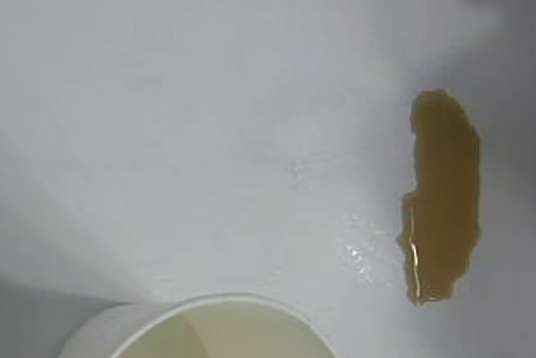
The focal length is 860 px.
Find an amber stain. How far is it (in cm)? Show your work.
Position in the image: (441, 213)
Endpoints: (440, 91), (440, 298)
Size in the image = 298 - 91 = 207 px
Physical size: about 7.4 cm
Depth = focal length * physical size / size in the image = 860 * 7.4 / 207 = 30.7 cm
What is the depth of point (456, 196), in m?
0.311
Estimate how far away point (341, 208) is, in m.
0.292
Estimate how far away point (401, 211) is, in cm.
30.2
